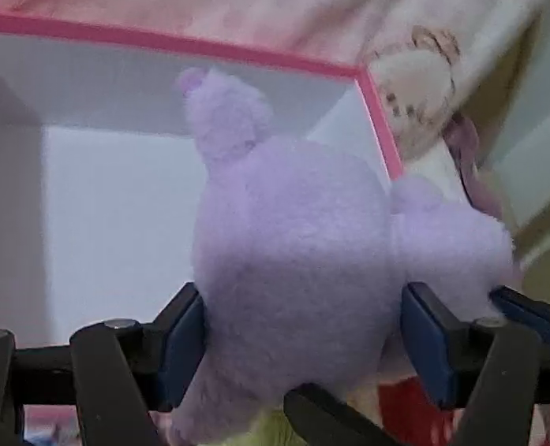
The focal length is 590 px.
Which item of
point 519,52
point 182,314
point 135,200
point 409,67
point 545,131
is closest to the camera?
point 182,314

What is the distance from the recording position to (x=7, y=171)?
0.356 meters

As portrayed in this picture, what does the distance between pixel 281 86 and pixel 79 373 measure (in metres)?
0.349

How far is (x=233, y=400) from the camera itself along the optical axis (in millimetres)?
144

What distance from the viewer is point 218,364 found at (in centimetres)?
14.3

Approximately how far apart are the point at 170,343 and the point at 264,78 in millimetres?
314

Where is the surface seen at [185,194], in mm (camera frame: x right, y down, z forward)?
(-63, -20, 409)

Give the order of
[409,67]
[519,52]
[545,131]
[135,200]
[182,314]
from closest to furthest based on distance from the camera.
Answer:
[182,314]
[135,200]
[409,67]
[519,52]
[545,131]

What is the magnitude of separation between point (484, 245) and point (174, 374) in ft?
0.350

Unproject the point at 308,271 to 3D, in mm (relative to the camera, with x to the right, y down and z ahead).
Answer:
(8, 11, 139)

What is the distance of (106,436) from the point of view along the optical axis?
2.77 inches

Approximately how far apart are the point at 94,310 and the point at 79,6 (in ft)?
0.637

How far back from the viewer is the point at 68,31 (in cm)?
31.7

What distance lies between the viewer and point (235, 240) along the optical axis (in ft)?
0.469

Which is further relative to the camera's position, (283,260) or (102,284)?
(102,284)

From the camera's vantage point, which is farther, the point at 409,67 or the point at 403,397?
the point at 409,67

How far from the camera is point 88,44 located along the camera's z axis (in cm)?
33.1

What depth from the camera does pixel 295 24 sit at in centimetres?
40.0

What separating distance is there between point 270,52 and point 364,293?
0.879ft

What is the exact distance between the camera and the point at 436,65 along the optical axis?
456 millimetres

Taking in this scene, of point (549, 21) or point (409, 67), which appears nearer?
point (409, 67)

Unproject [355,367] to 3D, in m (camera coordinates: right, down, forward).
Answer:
(0.020, 0.037, 0.144)

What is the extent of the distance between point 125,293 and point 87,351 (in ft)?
0.897
